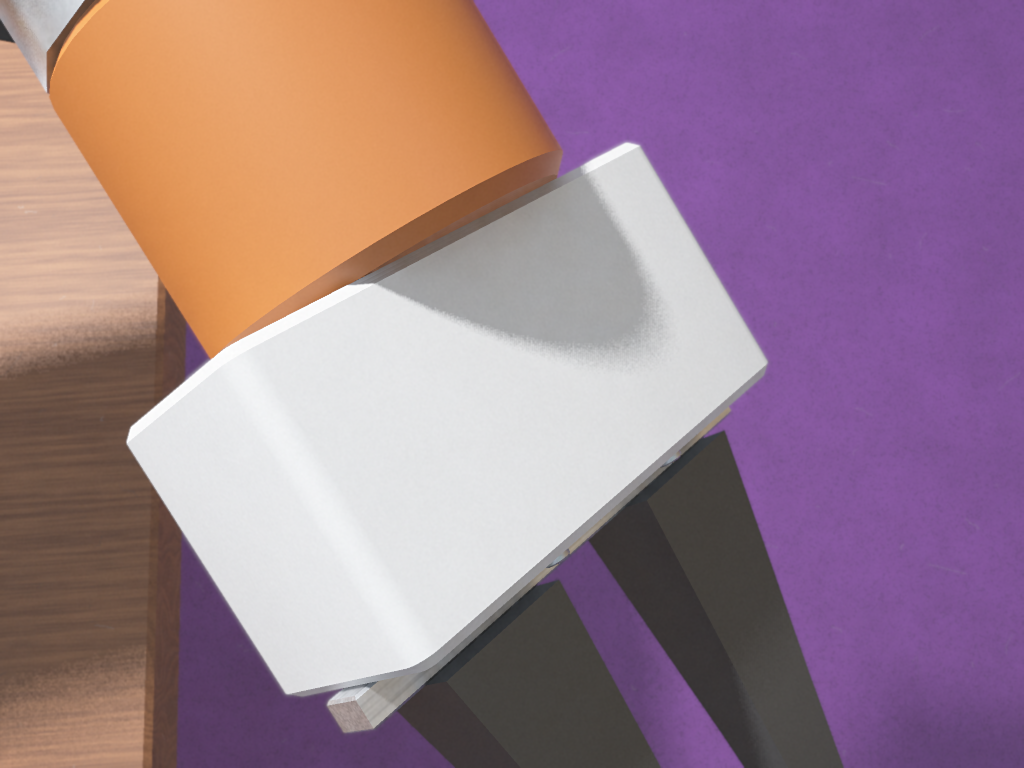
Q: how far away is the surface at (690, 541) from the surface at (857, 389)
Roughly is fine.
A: Just about 86 centimetres.
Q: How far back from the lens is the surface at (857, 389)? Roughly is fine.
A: The depth is 102 centimetres.
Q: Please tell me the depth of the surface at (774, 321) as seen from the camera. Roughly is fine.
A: Roughly 105 centimetres.
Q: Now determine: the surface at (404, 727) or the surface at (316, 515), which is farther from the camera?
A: I think the surface at (404, 727).
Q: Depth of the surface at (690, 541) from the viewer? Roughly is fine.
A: About 21 centimetres.
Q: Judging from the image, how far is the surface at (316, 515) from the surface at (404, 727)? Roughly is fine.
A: Somewhere around 82 centimetres.
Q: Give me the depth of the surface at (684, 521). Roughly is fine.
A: The depth is 21 centimetres.
